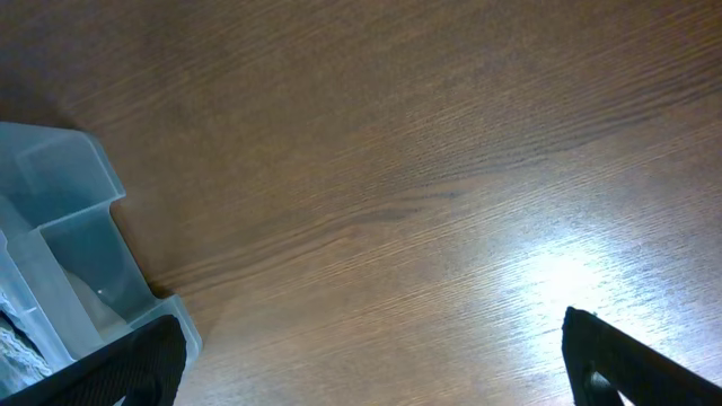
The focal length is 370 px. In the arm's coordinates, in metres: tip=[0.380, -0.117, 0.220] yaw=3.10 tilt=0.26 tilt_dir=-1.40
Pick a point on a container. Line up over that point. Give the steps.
Container: at (46, 280)
Going straight down, the gripper lands at: (373, 196)
Error right in the picture ≈ -0.199 m
Error up in the picture ≈ -0.038 m
Picture right, in the arm's axes = (cos(yaw), sin(yaw)) = (cos(3.10), sin(3.10)) = (-0.999, 0.042)
Picture up, in the arm's axes = (-sin(yaw), cos(yaw)) = (-0.042, -0.999)
Move = error right × picture right + error up × picture up = -0.199 × (-0.999, 0.042) + (-0.038) × (-0.042, -0.999) = (0.200, 0.030) m
New position = tip + move = (0.380, -0.117) + (0.200, 0.030) = (0.580, -0.087) m
Length of the move = √(0.200² + 0.030²) = 0.202 m
Already lined up (within 0.02 m)? 0.202 ≥ 0.02, so no
